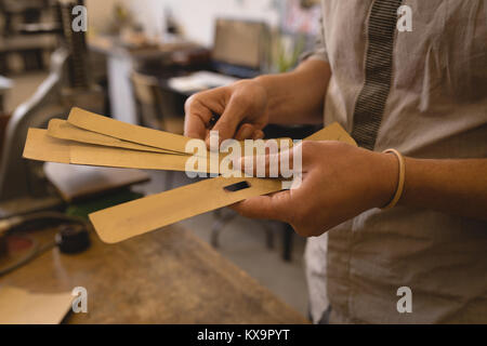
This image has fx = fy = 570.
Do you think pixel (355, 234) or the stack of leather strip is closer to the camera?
The stack of leather strip.
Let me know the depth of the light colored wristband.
64.0cm.
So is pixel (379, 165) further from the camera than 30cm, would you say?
Yep.
